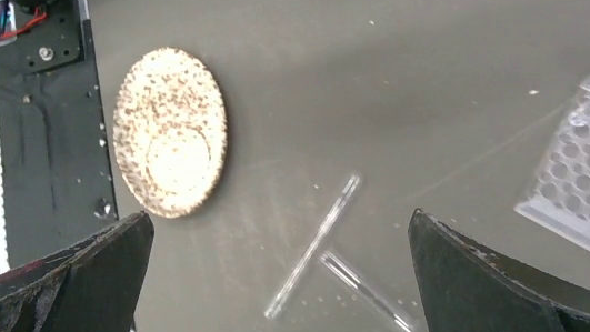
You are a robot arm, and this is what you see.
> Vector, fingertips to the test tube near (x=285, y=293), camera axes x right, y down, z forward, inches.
(-0.1, 3.7, 9.1)
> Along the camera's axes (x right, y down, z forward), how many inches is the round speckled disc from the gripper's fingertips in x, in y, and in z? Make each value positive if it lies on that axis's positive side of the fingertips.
(-4.5, -2.7, 10.9)
